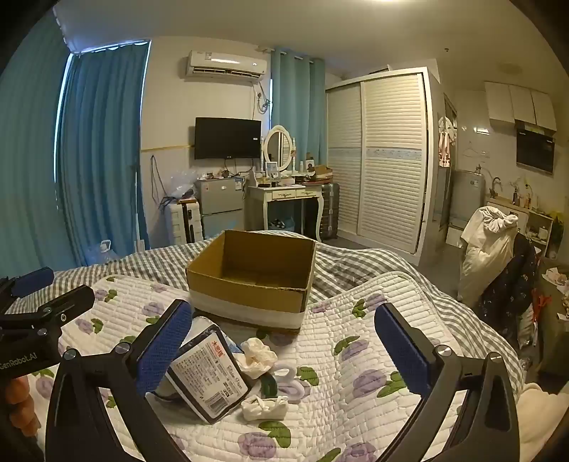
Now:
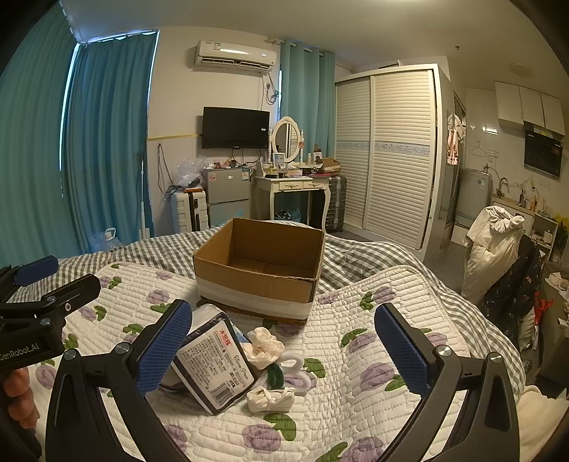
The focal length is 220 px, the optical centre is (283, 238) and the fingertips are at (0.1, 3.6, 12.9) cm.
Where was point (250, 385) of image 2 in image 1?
[244, 394]
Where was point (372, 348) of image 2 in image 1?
[365, 356]
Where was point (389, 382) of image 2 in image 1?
[381, 389]
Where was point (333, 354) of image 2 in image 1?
[327, 362]
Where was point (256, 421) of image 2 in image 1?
[252, 429]
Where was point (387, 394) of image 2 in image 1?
[379, 400]
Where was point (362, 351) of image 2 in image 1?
[354, 358]
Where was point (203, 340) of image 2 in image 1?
[196, 352]
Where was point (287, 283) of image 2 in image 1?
[279, 294]
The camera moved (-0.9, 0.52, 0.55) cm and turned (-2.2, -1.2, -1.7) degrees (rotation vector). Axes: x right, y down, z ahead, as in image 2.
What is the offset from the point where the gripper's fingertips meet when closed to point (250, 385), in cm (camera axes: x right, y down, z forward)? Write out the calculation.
Match in image 1: (244, 394)
Lens distortion: too large to triangulate
Depth ≈ 22.9 cm
Right of the camera ≈ -4.2 cm
Down from the camera ≈ 18.5 cm
From the fingertips = (right, down, depth) - fingertips = (-4.2, 18.5, 22.9) - (0.1, 3.6, 12.9) = (-4.3, 14.9, 10.0) cm
Between the fingers? no
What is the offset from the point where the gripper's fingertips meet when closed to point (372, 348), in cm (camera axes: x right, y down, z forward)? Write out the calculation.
Match in image 1: (365, 356)
Lens distortion: too large to triangulate
Depth ≈ 26.9 cm
Right of the camera ≈ 12.9 cm
Down from the camera ≈ 15.9 cm
From the fingertips = (right, down, depth) - fingertips = (12.9, 15.9, 26.9) - (0.1, 3.6, 12.9) = (12.8, 12.3, 14.0) cm
Between the fingers? no
